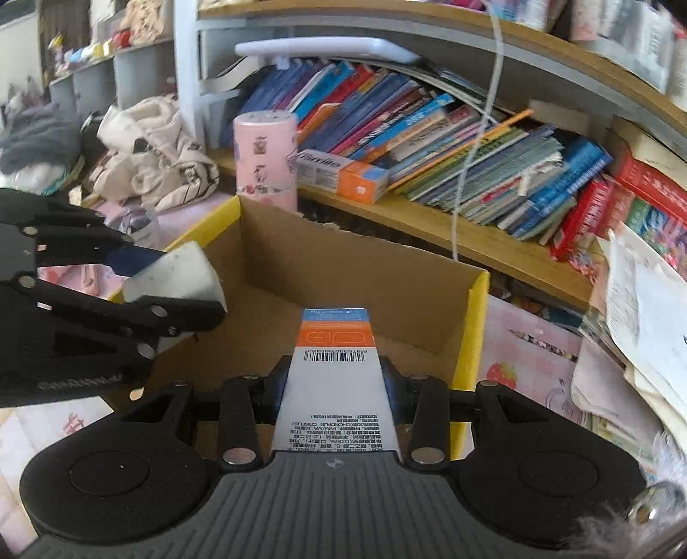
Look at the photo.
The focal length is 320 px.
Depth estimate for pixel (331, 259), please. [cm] Roughly 29.0 cm.
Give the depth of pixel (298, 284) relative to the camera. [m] I'd say 0.331 m.
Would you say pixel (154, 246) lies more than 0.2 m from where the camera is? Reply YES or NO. YES
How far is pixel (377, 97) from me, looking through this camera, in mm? The camera is 401 mm from pixel (377, 97).
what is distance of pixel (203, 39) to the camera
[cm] Pixel (203, 39) sits about 39.8 cm away.
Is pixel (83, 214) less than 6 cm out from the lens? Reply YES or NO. NO
